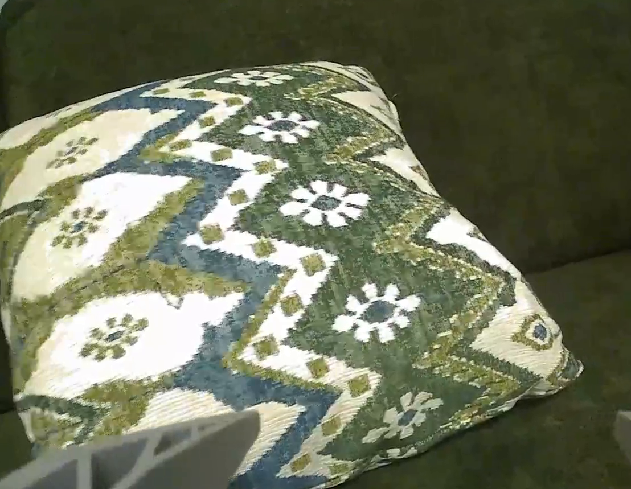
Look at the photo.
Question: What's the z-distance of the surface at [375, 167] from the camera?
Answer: 42.4 cm

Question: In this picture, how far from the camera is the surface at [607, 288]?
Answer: 64.0 cm

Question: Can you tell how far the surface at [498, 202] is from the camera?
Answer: 70.4 cm

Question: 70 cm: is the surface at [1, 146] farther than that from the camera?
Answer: no

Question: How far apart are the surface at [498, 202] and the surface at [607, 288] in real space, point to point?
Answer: 18.0 cm

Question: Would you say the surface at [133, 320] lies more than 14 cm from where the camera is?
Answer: yes

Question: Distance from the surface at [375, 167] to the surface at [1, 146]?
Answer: 32.2 cm

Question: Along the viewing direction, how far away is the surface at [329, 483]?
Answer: 37.8 cm

